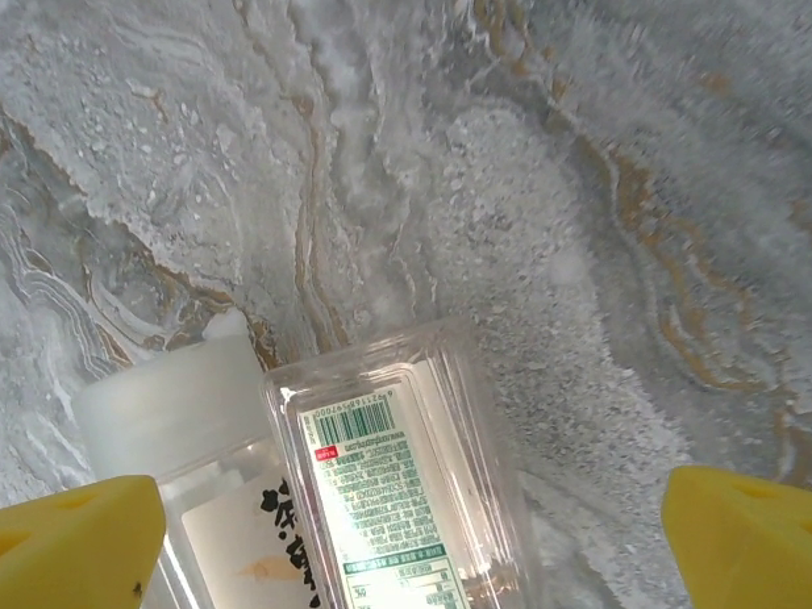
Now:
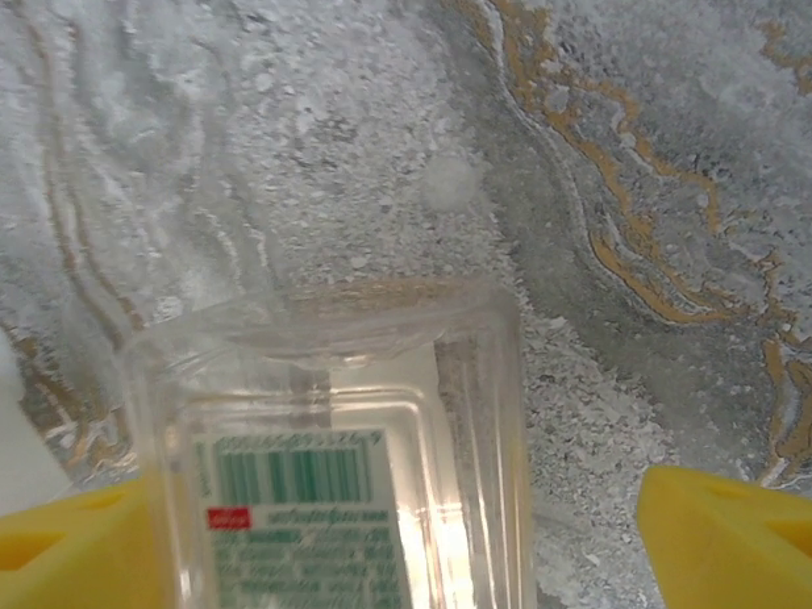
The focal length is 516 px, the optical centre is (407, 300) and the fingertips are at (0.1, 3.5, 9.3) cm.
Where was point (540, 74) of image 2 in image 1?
[639, 208]
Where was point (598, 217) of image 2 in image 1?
[666, 306]
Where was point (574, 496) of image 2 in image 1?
[622, 498]
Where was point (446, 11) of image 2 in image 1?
[583, 160]
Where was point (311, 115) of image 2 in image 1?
[483, 210]
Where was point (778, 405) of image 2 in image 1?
[779, 457]
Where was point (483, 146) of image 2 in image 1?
[595, 248]
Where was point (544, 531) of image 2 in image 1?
[597, 520]
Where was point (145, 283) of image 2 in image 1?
[349, 299]
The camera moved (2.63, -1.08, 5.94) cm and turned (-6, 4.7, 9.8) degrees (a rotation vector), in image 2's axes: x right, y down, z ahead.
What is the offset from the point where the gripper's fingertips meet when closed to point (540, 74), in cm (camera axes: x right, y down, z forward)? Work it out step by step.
Same point in image 1: (639, 208)
Lens distortion: small
With the camera's turn undone = (639, 208) rotated by (6, -4.7, -9.8) degrees = (572, 120)
Parallax in y = 120 - 74 = 46 px
Pixels from centre = 120 - 300 = -180 px
Depth = (focal length · move down - pixels from centre · move ahead) / parallax = (516 · (-1.08) - (-180) · 5.94) / 46 = (-557.28 - (-1069.2)) / 46 = 511.92 / 46 = 11.1 cm
Right of the camera = (x - centre x) · depth / focal length = (540 - 407) · 11.1 / 516 = 2.9 cm
Down from the camera = (y - centre y) · depth / focal length = (74 - 300) · 11.1 / 516 = -4.9 cm
From the fingertips = (right, down, depth) - fingertips = (2.9, -4.9, 11.1) - (0.1, 3.5, 9.3) = (2.8, -8.4, 1.8) cm
Between the fingers? no
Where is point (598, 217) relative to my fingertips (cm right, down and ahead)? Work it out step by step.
Same point in image 1: (666, 306)
Lens distortion: small, but the point shifts too little to triangulate reliably
Estimated depth ≈ 11.1 cm
Right of the camera = (x - centre x) · depth / focal length = (598 - 407) · 11.1 / 516 = 4.1 cm
Down from the camera = (y - centre y) · depth / focal length = (217 - 300) · 11.1 / 516 = -1.8 cm
From the fingertips = (right, down, depth) - fingertips = (4.1, -1.8, 11.1) - (0.1, 3.5, 9.3) = (4.0, -5.3, 1.8) cm
Between the fingers? no
